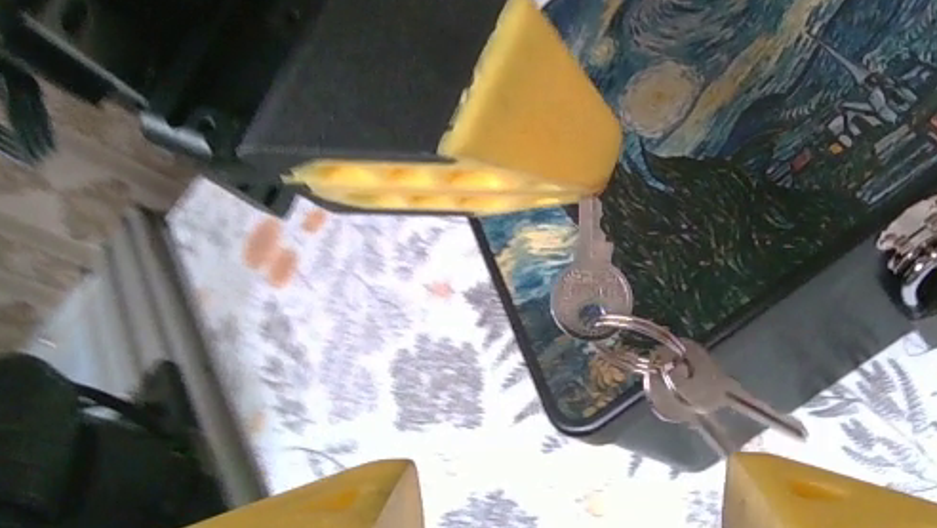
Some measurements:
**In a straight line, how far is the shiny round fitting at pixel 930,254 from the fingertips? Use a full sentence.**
The separation between the fingertips and the shiny round fitting at pixel 930,254 measures 16.4 cm.

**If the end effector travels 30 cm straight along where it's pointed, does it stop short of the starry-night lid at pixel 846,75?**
no

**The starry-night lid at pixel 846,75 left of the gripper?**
no

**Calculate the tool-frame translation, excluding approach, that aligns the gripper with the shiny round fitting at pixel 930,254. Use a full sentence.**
In the gripper frame, pointing the fingers straight at the shiny round fitting at pixel 930,254 calls for a shift of 10.7 cm to the right and 3.2 cm down.

